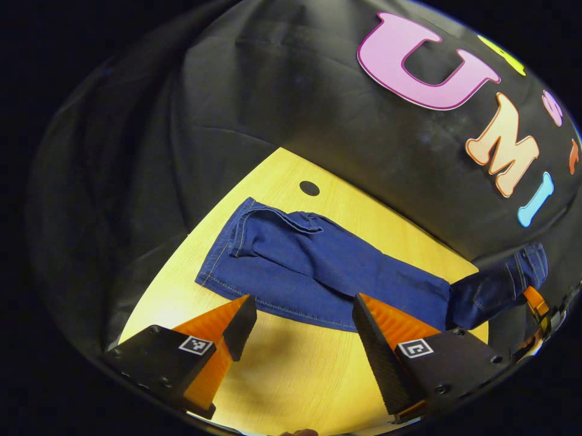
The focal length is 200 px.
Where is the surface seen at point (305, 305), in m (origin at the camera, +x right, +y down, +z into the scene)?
(0.020, 0.151, 0.266)

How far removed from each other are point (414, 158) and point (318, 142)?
0.262m

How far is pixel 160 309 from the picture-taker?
0.177m

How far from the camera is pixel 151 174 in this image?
49.4cm

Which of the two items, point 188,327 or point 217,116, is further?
point 217,116

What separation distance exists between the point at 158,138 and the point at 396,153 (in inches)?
26.60

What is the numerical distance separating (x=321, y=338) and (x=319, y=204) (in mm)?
320

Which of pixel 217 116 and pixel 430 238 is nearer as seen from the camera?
pixel 217 116

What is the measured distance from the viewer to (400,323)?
8.5 cm

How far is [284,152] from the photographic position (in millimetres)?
544

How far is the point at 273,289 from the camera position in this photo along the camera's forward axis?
266mm

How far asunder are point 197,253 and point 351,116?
45.5 centimetres

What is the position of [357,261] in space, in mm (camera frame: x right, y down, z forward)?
(132, 99, 359)

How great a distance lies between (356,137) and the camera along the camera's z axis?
42.9cm

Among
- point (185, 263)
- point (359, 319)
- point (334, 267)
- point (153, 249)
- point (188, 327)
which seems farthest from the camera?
point (153, 249)

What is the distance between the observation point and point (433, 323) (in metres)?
0.307

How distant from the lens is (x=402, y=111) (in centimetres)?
32.3

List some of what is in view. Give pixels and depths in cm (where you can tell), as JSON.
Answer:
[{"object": "table", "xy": [297, 381]}, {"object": "jeans", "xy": [321, 272], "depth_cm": 29.7}, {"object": "black cloth wall", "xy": [285, 91], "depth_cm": 39.0}]
